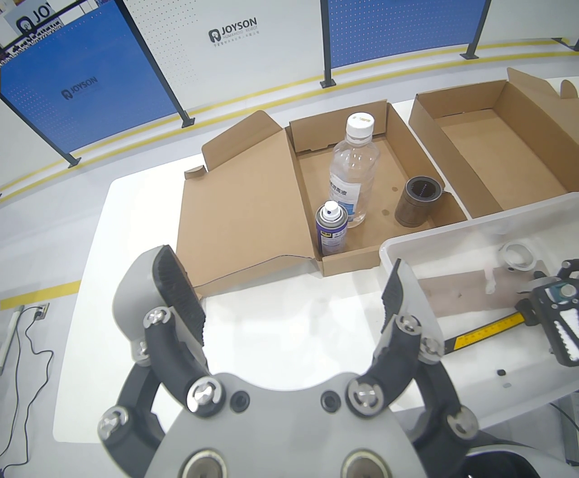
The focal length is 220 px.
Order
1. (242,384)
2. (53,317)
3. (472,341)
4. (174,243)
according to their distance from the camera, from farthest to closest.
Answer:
(53,317) > (174,243) > (472,341) > (242,384)

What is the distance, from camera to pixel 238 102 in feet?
7.328

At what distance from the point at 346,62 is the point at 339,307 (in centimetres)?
259.0

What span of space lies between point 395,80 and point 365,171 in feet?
7.969

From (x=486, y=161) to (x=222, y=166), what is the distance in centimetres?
54.4

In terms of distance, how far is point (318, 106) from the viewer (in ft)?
6.524

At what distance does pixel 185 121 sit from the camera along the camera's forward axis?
2259 mm

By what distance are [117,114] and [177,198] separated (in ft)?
8.381

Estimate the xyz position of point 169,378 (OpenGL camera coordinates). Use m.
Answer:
(-0.038, -0.043, -0.069)

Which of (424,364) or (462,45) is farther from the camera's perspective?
(462,45)

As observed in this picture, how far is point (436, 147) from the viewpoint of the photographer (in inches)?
15.77

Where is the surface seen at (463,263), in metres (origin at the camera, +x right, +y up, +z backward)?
(0.276, -0.023, -0.324)

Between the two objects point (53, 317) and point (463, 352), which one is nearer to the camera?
point (463, 352)

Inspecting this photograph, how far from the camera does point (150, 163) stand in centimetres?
206.3

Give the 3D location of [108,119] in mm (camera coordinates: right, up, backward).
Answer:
(-1867, 1366, -2162)

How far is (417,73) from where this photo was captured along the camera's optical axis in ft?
6.401

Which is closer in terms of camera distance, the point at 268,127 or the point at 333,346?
the point at 333,346

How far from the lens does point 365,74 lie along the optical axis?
205.0 centimetres

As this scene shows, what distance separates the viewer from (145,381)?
0.076 metres

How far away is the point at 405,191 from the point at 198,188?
16.46 inches

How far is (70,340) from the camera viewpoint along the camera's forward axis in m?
0.390

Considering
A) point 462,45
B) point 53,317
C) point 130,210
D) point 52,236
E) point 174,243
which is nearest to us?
point 174,243

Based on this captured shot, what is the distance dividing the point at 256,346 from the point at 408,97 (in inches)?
92.28
